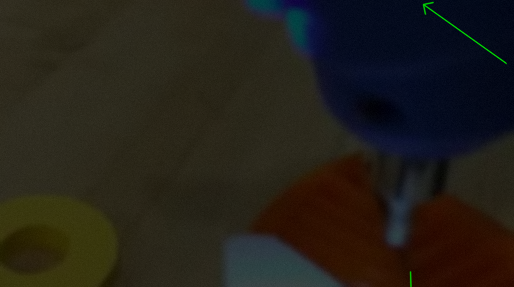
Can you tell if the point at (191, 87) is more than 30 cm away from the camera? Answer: yes
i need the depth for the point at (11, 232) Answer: Seen from the camera, the point at (11, 232) lies at a depth of 38.3 cm.
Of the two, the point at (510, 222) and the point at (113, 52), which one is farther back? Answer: Of the pair the point at (510, 222) and the point at (113, 52), the one farther out is the point at (113, 52).
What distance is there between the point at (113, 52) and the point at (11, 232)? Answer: The distance separating the point at (113, 52) and the point at (11, 232) is roughly 23.7 cm.
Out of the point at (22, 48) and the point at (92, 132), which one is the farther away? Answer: Of the point at (22, 48) and the point at (92, 132), the one with the larger depth is the point at (22, 48).
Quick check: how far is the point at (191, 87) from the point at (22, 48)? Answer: As the crow flies, the point at (191, 87) to the point at (22, 48) is 15.0 cm.
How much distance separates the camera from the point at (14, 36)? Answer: In camera coordinates, the point at (14, 36) has a depth of 59.6 cm.
